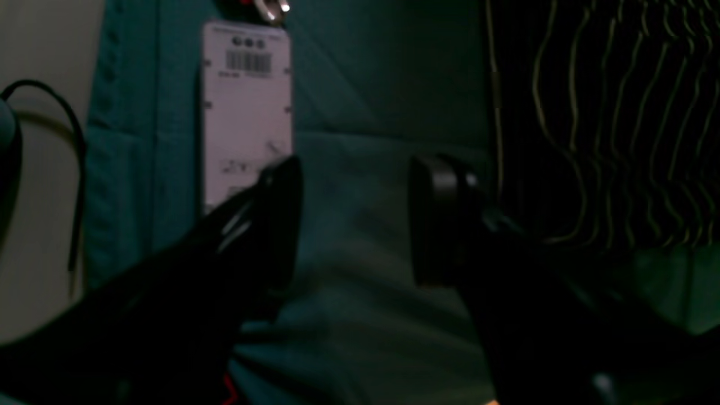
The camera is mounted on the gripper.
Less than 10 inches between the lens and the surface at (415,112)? yes
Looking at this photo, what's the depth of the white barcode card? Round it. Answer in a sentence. It's about 7 inches away.
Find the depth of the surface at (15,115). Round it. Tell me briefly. 6 inches, roughly.
